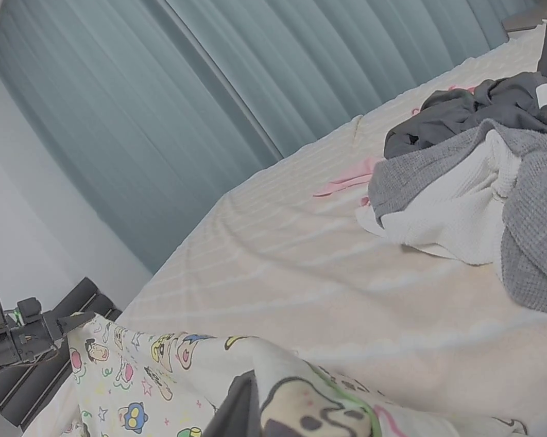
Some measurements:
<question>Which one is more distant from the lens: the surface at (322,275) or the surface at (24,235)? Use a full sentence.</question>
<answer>For the surface at (322,275) versus the surface at (24,235), the deeper object is the surface at (24,235).</answer>
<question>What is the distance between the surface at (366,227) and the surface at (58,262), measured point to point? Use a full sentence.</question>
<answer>Measured in 3D, the distance from the surface at (366,227) to the surface at (58,262) is 2.28 m.</answer>
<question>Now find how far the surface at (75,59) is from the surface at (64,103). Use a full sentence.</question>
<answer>The segment joining the surface at (64,103) and the surface at (75,59) has a length of 0.36 m.</answer>
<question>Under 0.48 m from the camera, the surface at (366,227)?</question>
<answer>yes</answer>
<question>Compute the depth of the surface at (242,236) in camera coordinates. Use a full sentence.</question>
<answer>Seen from the camera, the surface at (242,236) lies at a depth of 0.63 m.</answer>
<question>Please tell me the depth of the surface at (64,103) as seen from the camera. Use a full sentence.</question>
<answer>The z-distance from the camera to the surface at (64,103) is 1.56 m.</answer>
